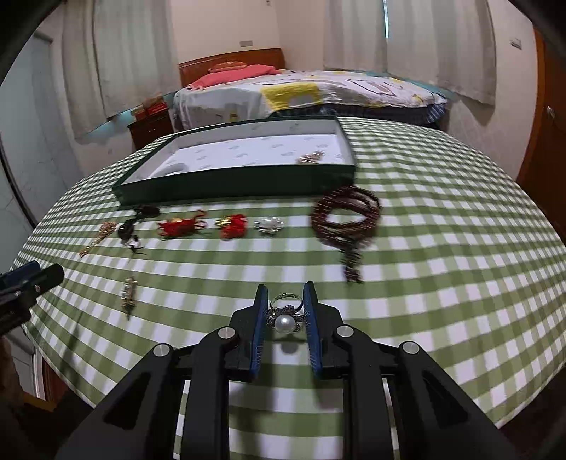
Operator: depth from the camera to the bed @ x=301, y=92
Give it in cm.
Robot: Roughly 59.3 cm
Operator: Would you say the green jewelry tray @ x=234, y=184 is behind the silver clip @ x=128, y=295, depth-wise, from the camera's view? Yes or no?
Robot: Yes
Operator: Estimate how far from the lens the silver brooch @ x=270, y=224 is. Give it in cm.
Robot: Roughly 18.8 cm
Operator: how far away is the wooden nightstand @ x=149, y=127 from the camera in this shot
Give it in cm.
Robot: Roughly 164.6 cm
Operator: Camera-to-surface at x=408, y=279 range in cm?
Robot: Roughly 13.9 cm
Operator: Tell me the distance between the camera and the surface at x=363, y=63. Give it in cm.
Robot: Roughly 135.8 cm
